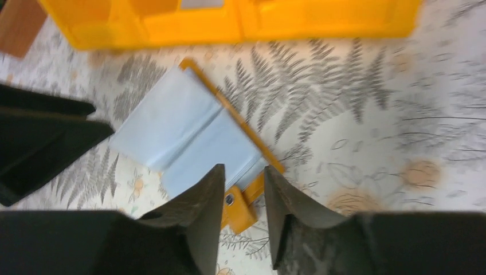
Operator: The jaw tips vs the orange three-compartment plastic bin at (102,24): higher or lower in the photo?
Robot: The jaw tips are lower in the photo.
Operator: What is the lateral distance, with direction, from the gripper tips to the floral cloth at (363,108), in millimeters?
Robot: 90 millimeters right, roughly.
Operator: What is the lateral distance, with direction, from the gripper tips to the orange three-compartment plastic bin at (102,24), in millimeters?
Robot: 153 millimeters left, roughly.
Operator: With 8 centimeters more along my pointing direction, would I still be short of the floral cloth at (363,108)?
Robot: No.
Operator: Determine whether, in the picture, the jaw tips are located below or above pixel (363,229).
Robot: The jaw tips appear above pixel (363,229) in the picture.
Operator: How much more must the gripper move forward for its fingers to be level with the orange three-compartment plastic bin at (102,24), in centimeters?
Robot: The orange three-compartment plastic bin at (102,24): 18.2 centimeters.
